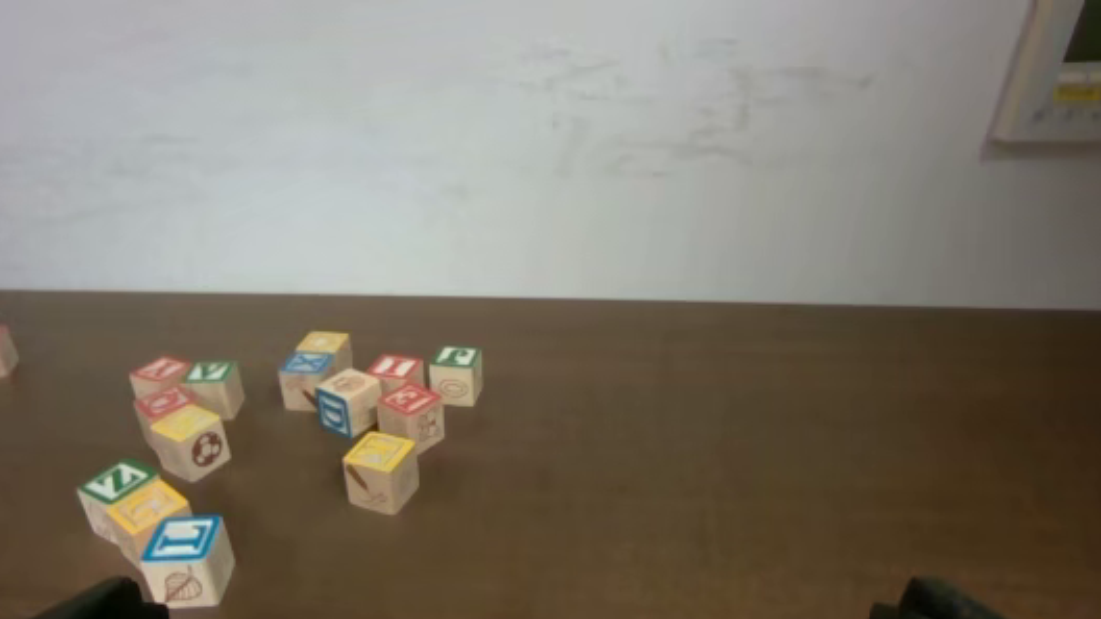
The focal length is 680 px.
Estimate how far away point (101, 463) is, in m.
0.420
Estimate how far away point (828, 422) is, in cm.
43.8
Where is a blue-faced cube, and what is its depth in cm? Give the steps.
Pixel: (186, 563)
Opposite edges: (140, 561), (234, 561)
Apparent size = 234 - 140 = 94 px
True size: about 4.2 cm
Depth = focal length * true size / apparent size = 680 * 4.2 / 94 = 30.4 cm
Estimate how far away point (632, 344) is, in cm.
54.0
